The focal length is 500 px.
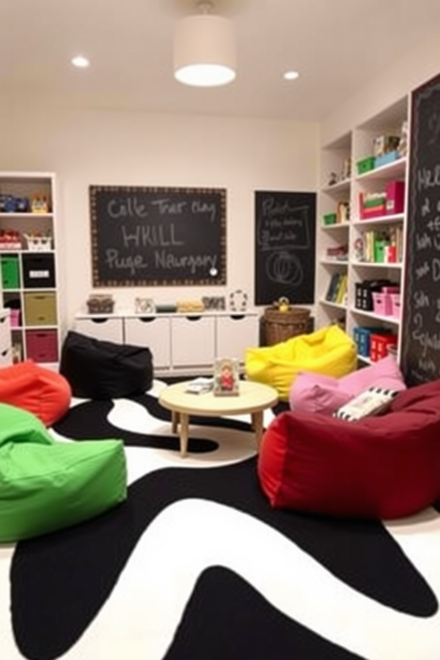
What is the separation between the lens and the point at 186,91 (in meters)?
4.44

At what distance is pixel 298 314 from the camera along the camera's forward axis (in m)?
5.17

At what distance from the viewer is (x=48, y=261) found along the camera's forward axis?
184 inches

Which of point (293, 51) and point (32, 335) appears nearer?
point (293, 51)

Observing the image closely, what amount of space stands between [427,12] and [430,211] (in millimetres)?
1180

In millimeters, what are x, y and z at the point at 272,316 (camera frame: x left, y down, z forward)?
(-544, -145, 5211)

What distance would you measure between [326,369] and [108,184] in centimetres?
285

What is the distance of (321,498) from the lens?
232 cm

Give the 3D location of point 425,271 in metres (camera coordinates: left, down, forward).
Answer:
(-1.41, -0.40, 3.45)

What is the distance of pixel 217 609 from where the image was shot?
1780 millimetres

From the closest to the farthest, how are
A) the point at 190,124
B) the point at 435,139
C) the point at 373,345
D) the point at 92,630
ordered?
the point at 92,630 < the point at 435,139 < the point at 373,345 < the point at 190,124

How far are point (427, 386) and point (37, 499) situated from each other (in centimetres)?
211

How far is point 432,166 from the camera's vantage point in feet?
10.9

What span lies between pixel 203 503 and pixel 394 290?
2.50 m

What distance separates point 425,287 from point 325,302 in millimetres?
2008

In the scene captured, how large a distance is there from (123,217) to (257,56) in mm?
2097

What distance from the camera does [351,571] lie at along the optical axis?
1.99 meters

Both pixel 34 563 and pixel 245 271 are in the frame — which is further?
pixel 245 271

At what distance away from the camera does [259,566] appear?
2.02m

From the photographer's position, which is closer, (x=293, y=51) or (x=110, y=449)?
(x=110, y=449)

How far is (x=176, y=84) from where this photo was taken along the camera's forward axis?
167 inches

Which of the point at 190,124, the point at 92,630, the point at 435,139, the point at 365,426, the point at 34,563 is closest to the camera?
the point at 92,630

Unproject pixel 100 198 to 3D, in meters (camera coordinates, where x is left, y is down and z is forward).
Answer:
(1.21, -1.33, 5.07)
